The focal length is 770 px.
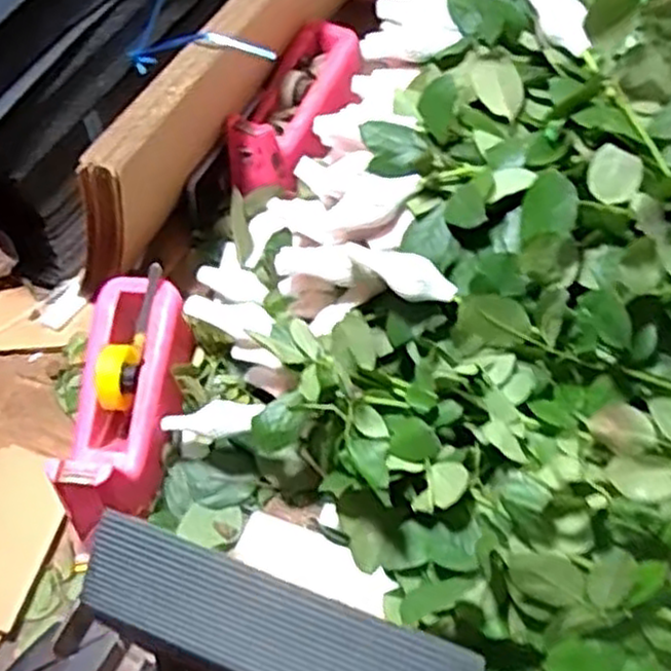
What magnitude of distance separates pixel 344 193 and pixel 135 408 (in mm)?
238

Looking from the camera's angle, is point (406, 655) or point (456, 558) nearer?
point (406, 655)

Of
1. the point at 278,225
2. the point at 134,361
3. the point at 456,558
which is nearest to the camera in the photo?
the point at 456,558

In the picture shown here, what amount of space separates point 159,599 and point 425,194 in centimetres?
35.9

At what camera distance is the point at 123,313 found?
64.7 centimetres

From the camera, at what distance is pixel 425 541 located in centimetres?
56.2

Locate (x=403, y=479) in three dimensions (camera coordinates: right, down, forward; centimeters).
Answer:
(4.9, 10.2, 55.1)

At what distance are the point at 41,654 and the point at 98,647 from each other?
42 millimetres

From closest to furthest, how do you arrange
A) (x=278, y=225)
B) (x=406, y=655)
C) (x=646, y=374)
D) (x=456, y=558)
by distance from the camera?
(x=406, y=655) < (x=456, y=558) < (x=646, y=374) < (x=278, y=225)

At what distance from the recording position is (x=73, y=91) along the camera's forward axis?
69.2 centimetres

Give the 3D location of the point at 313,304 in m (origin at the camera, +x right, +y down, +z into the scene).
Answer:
(-0.019, -0.028, 0.708)

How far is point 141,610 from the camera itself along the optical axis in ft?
1.377

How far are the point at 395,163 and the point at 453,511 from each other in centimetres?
26.8

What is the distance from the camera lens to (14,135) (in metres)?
0.649

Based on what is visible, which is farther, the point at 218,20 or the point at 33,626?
the point at 218,20

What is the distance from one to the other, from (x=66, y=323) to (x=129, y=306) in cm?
13.7

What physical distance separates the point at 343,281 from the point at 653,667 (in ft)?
1.154

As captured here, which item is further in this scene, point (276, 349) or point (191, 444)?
point (191, 444)

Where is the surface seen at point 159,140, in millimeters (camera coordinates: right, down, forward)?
(-144, -161, 642)

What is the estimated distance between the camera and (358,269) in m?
0.614

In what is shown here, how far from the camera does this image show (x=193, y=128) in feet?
2.274

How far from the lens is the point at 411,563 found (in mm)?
565

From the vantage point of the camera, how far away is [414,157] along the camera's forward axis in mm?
607
